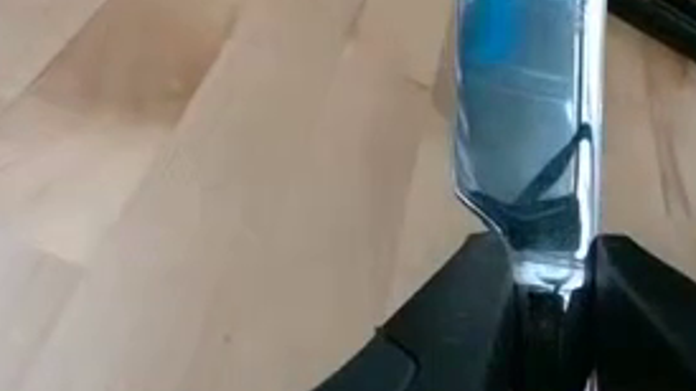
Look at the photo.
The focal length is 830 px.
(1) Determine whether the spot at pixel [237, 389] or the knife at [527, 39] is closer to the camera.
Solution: the knife at [527, 39]
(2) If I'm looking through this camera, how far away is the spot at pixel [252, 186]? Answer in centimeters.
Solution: 30.3 centimeters
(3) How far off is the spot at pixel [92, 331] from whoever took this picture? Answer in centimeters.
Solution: 24.3 centimeters
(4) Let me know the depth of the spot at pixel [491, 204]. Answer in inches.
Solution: 4.1 inches
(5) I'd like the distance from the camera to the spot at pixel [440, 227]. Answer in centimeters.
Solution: 33.3 centimeters
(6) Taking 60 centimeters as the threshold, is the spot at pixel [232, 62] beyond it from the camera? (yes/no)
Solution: no
